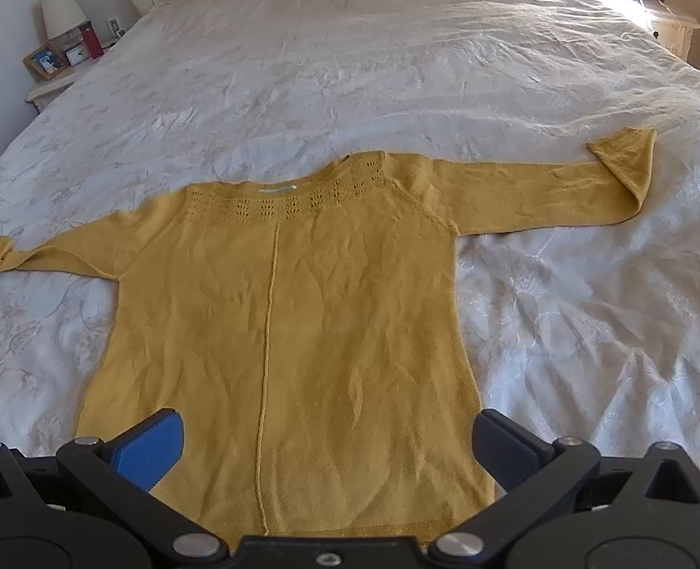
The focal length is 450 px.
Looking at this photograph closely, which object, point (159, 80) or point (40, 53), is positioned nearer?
point (159, 80)

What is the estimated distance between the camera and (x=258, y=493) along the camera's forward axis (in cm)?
32.3

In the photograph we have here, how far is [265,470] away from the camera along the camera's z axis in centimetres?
33.7

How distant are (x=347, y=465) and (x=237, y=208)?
0.36m

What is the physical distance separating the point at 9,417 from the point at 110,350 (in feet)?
0.55

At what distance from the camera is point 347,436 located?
0.35 m

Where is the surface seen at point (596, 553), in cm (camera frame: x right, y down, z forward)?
(3.6, 3.8, 4.8)

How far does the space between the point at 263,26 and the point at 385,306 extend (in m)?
1.09

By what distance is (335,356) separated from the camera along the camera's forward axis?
399mm

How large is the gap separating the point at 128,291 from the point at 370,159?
359mm

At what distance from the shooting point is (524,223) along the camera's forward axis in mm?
485

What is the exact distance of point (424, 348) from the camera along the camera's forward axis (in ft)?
1.31

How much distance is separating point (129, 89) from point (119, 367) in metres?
0.89

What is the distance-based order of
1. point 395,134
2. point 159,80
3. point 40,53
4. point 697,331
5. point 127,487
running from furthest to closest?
point 40,53
point 159,80
point 395,134
point 697,331
point 127,487

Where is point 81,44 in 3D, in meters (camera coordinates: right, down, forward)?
(-1.147, -1.071, 1.463)

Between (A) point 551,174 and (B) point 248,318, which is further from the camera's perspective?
(A) point 551,174

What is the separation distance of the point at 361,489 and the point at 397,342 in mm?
140

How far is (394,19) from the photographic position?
1018mm

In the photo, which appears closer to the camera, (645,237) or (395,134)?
(645,237)

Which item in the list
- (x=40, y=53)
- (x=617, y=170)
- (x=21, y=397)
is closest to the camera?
(x=21, y=397)

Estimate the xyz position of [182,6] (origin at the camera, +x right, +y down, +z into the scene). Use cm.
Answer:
(-61.0, -105.3, 134.0)

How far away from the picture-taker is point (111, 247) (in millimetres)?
548

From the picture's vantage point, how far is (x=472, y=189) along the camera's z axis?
21.23 inches
